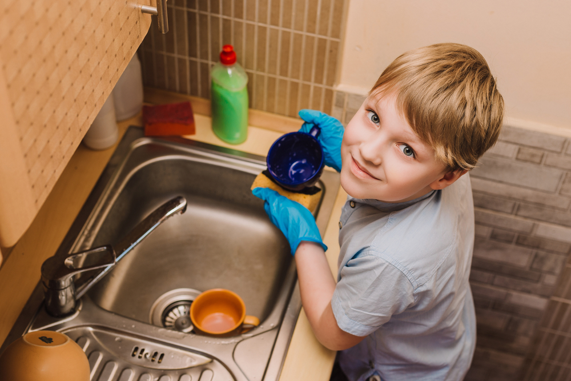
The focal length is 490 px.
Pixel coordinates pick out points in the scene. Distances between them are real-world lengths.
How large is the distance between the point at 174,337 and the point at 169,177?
0.49 meters

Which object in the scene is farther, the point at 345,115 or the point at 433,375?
the point at 345,115

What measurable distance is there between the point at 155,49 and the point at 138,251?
530mm

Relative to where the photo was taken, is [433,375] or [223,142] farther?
[223,142]

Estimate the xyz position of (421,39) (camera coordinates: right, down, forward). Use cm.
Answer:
(30, -34, 111)

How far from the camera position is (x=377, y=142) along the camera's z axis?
72 centimetres

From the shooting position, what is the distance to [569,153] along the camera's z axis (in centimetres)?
116

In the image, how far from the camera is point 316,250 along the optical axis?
98 cm

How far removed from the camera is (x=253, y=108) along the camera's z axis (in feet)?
4.49

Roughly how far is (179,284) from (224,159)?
34 centimetres

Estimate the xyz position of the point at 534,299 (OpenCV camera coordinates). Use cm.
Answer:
(73, 32, 146)

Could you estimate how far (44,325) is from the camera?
0.95m

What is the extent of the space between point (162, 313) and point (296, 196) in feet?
1.41

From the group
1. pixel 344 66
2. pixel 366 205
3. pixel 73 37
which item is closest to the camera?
pixel 73 37

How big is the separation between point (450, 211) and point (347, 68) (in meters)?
0.51

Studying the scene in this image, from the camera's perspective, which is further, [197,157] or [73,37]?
[197,157]

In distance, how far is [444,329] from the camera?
3.22 ft

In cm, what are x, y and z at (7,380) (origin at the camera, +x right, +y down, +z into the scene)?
(-40, 27, 71)

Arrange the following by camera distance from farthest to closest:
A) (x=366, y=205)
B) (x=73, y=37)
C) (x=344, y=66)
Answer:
(x=344, y=66) → (x=366, y=205) → (x=73, y=37)

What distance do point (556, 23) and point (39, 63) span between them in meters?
0.97

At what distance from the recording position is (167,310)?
1.18 meters

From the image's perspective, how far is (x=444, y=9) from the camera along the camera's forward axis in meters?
1.05

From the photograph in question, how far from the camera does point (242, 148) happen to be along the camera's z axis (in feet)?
4.34
